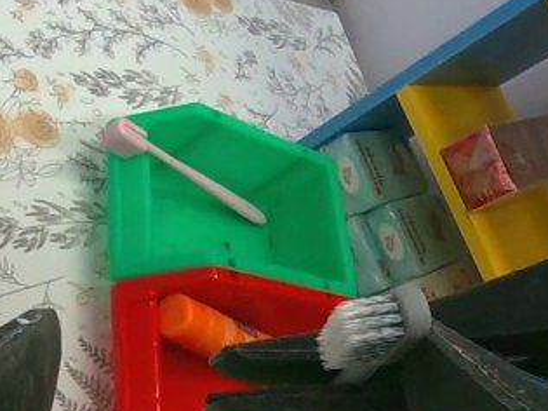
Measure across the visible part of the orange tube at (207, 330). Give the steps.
Real span ≈ 2.8 cm
Endpoints: (197, 353), (217, 312)
Span in the image = √((217 - 197)² + (353 - 312)²) = 46 px
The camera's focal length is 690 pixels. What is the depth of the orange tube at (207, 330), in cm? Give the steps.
Depth = focal length × real span / span in the image = 690 × 2.8 / 46 = 42.0 cm
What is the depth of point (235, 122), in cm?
48.9
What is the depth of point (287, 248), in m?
0.56
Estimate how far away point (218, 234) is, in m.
0.54
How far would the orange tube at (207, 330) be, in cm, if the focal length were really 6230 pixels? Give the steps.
Depth = focal length × real span / span in the image = 6230 × 2.8 / 46 = 379.2 cm
